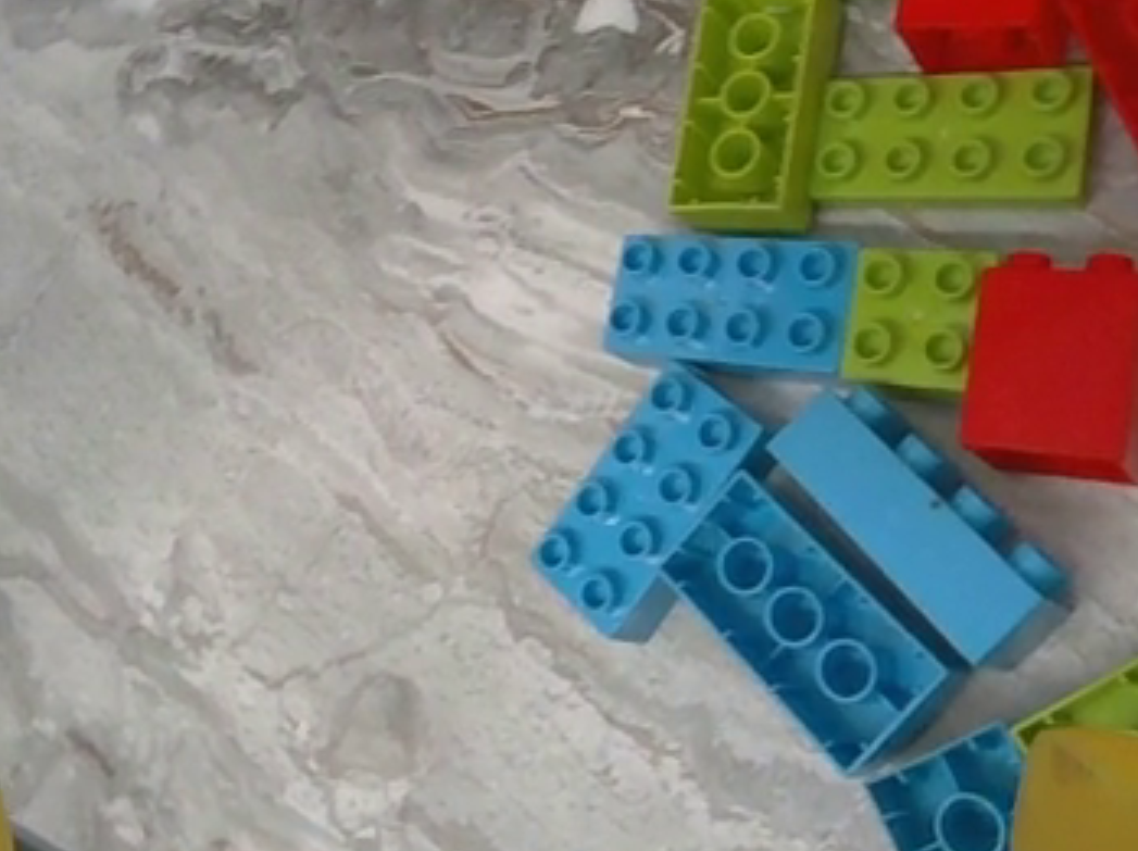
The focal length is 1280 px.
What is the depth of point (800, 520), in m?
0.286
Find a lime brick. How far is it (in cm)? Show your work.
Position in the image: (901, 138)
Edge pixels: (820, 136), (1087, 136)
Span in the image = 1087 - 820 = 267 px
Real span ≈ 6.2 cm
Depth = focal length · real span / span in the image = 1280 · 6.2 / 267 = 29.7 cm
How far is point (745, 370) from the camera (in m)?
0.312
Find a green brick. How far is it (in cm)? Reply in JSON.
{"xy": [764, 27], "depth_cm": 33.0}
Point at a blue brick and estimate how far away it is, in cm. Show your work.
Position in the image: (787, 604)
Edge pixels: (758, 672), (853, 578)
Span in the image = √((853 - 758)² + (672 - 578)²) = 134 px
Real span ≈ 3.0 cm
Depth = focal length · real span / span in the image = 1280 · 3.0 / 134 = 28.7 cm
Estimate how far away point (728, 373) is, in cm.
32.2
